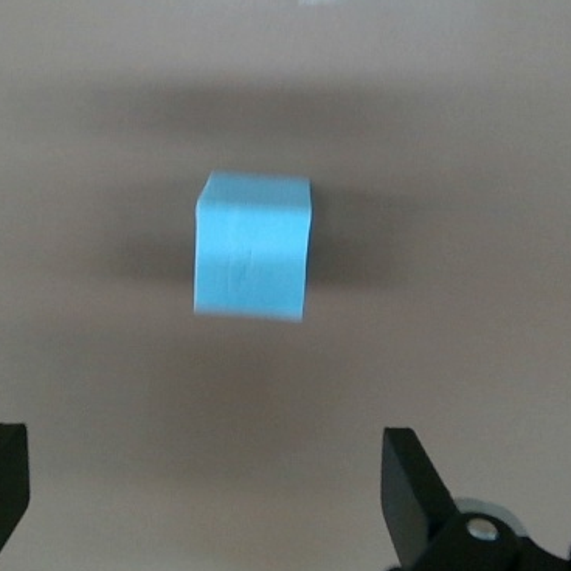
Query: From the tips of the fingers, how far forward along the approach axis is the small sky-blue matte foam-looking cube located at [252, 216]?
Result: Close to 14.8 centimetres.
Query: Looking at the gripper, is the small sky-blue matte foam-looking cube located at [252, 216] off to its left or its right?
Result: Easy: right.
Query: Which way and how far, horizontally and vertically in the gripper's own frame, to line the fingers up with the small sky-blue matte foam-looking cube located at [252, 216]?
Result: Go 1.4 centimetres to the right and 4.7 centimetres up.
